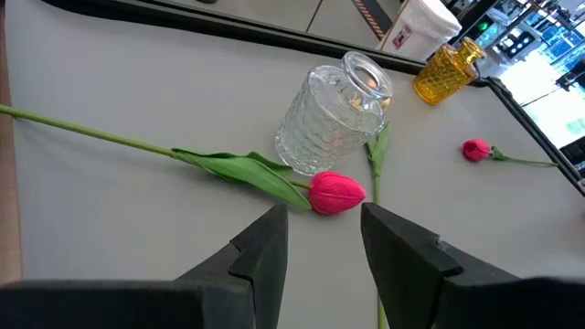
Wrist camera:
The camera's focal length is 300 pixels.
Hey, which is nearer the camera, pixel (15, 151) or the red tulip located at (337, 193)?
Pretty sure it's pixel (15, 151).
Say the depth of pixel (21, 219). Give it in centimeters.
About 14.5 cm from the camera.
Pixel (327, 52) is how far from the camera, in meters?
0.396 m, roughly.
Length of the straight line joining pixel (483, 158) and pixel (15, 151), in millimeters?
527 mm
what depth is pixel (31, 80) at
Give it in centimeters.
I'd estimate 18.7 cm.
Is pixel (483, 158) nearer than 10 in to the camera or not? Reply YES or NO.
NO
